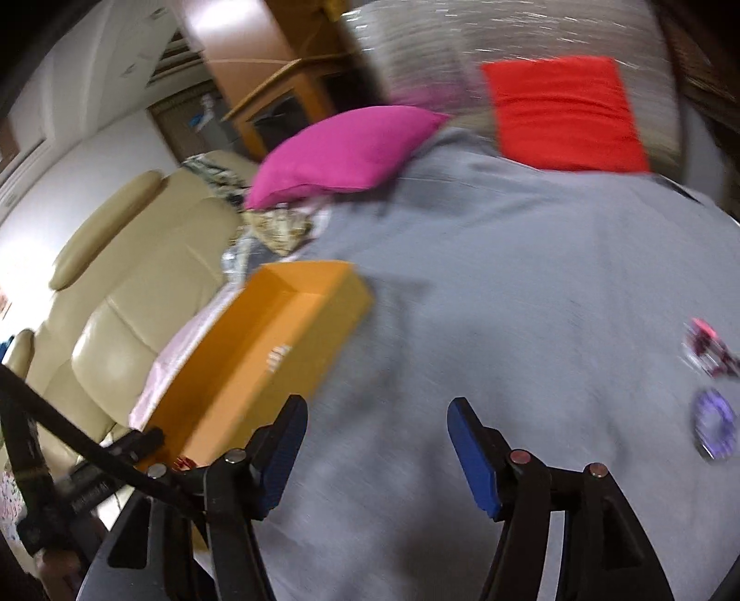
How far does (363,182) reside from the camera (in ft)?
1.272

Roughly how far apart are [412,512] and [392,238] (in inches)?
15.30

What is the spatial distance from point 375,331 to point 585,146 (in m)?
0.639

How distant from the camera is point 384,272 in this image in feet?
1.244

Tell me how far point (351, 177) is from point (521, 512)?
449 mm

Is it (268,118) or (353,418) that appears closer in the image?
(353,418)

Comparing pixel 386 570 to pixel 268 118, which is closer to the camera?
pixel 386 570

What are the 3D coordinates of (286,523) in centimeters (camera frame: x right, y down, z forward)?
(-7.7, 17.2, 19.6)

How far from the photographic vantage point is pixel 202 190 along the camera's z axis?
73.2 cm

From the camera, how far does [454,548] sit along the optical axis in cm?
14.2

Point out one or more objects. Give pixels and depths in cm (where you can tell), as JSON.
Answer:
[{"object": "purple bracelet", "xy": [714, 430]}, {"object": "grey blanket", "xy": [531, 301], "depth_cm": 25.1}, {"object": "box", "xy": [319, 296]}]

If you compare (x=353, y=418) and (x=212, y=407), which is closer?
(x=353, y=418)

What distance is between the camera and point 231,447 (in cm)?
21.5

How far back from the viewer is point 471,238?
361mm

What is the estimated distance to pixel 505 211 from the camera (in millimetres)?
376

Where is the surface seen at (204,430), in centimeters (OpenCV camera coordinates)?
(-22.6, 13.9, 31.1)

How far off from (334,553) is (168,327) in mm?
624

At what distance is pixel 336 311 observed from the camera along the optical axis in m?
0.298
